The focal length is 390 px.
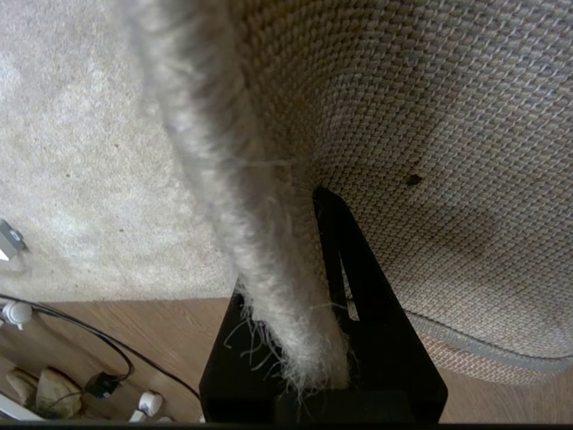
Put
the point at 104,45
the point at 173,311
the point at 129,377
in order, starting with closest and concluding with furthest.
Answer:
the point at 104,45 < the point at 173,311 < the point at 129,377

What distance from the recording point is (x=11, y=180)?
17.33 inches

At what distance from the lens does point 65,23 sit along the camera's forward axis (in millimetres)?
275

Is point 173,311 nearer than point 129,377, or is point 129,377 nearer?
point 173,311

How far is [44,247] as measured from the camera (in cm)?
53.6

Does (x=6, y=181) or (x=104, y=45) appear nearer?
(x=104, y=45)

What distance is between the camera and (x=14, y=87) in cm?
33.5

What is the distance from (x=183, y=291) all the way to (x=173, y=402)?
50.8 cm

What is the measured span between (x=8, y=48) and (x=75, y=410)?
1.118m

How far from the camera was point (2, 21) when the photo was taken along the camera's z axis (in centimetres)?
29.0

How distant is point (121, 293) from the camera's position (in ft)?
1.823

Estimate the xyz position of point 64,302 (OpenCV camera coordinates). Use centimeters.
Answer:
(-39.0, 15.5, 67.2)

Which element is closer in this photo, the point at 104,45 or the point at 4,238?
the point at 104,45

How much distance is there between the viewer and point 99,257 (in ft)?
1.650

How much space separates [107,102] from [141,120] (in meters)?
0.031

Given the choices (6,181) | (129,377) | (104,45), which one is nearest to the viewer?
(104,45)

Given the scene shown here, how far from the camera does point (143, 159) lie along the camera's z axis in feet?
1.142

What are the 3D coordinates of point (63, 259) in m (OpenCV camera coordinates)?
(-0.315, 0.064, 0.541)

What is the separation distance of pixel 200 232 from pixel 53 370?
0.970 m

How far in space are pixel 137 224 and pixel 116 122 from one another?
13.0 centimetres

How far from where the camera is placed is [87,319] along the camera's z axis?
690 mm

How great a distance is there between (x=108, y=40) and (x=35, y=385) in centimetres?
130.8

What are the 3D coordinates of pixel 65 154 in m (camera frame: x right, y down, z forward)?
(-0.216, -0.059, 0.377)
